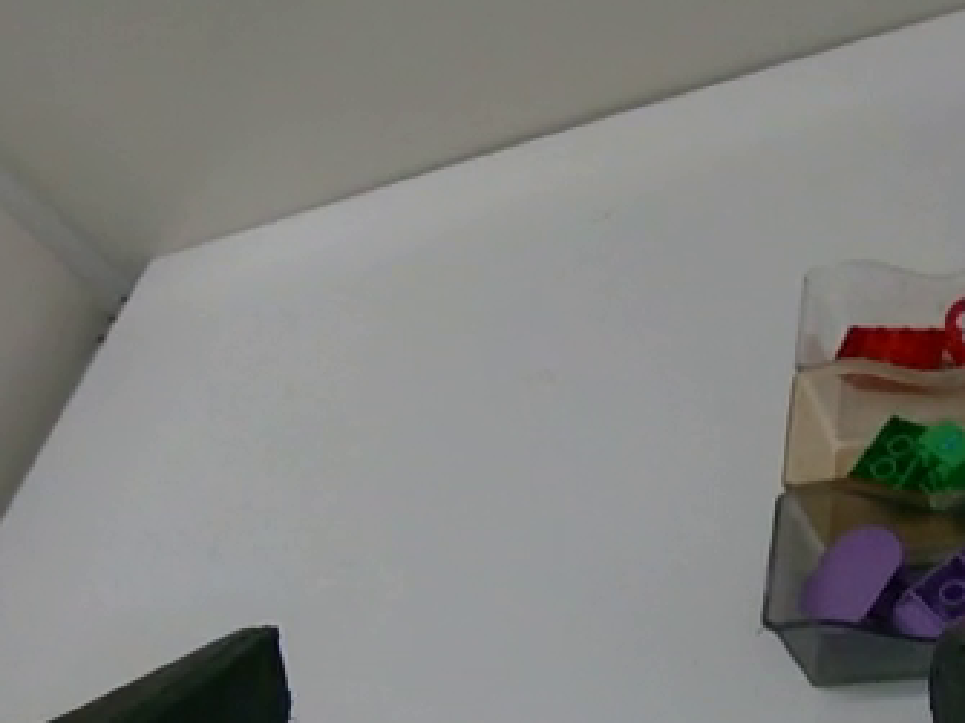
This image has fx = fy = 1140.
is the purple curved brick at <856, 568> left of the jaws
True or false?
False

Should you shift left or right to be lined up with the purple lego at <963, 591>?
Right

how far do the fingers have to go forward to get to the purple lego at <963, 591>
23.8 centimeters

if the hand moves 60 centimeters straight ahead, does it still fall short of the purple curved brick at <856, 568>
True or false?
False

